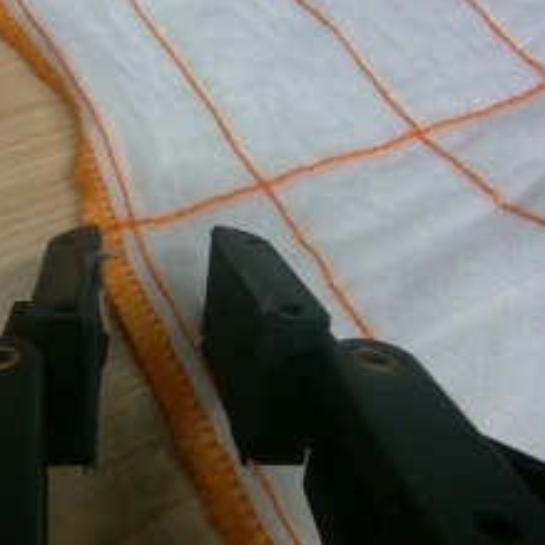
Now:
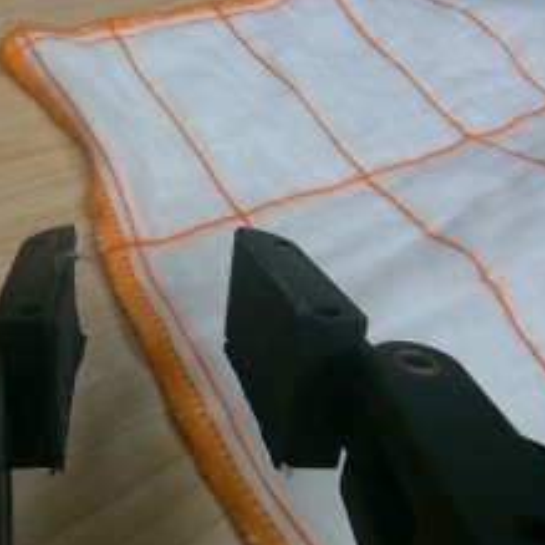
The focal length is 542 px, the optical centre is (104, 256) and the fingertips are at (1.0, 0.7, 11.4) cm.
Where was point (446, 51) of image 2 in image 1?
out of view
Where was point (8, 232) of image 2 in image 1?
out of view
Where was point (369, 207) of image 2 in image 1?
[425, 172]
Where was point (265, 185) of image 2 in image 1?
[293, 146]
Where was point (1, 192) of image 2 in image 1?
out of view
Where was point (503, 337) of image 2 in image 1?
out of view
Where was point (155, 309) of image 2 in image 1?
[152, 306]
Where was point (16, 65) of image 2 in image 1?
out of view
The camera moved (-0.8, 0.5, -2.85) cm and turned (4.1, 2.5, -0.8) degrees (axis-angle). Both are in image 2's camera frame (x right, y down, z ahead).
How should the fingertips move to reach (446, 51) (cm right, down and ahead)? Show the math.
Match in image 1: out of view, so can't triangulate
Depth ≈ 20.8 cm
Right of the camera ≈ 13.3 cm
Down from the camera ≈ -8.0 cm
From the fingertips = (right, down, depth) − fingertips = (13.3, -8.0, 20.8) − (1.0, 0.7, 11.4) = (12.3, -8.7, 9.4) cm
Would closing now pinch that exact spot? no
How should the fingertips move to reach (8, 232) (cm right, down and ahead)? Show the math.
Match in image 1: out of view, so can't triangulate
Depth ≈ 15.3 cm
Right of the camera = (x − centre x) × depth / focal length = (8 − 104) × 15.3 / 542 = -2.7 cm
Down from the camera = (y − centre y) × depth / focal length = (232 − 256) × 15.3 / 542 = -0.7 cm
From the fingertips = (right, down, depth) − fingertips = (-2.7, -0.7, 15.3) − (1.0, 0.7, 11.4) = (-3.7, -1.4, 3.9) cm
Would closing now pinch that exact spot? no
